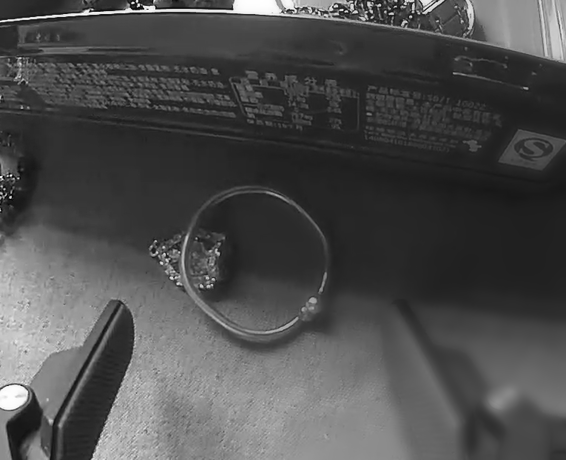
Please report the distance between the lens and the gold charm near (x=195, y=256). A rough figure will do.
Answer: 14 cm
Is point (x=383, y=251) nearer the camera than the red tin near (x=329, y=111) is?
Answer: No
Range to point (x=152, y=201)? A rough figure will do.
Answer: 15 cm
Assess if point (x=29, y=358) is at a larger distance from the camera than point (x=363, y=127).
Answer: Yes
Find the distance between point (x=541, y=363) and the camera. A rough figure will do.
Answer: 12 cm
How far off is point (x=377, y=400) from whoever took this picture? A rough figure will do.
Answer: 13 cm
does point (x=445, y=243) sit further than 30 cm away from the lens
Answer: No
